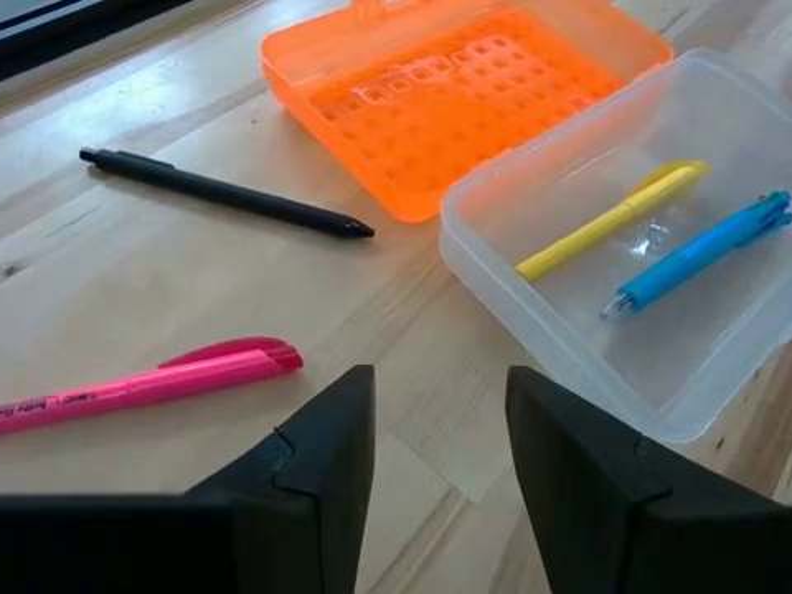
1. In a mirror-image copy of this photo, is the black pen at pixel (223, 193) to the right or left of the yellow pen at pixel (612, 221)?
Right
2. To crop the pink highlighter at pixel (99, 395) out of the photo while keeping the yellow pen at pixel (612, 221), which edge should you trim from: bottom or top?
Bottom
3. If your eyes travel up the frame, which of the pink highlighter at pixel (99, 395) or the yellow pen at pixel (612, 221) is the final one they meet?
The yellow pen
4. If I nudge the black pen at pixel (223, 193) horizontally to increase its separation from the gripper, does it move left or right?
Left
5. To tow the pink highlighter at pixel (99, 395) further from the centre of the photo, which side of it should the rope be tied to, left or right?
Left
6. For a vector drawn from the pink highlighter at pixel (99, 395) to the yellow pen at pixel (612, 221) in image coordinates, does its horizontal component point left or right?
Right
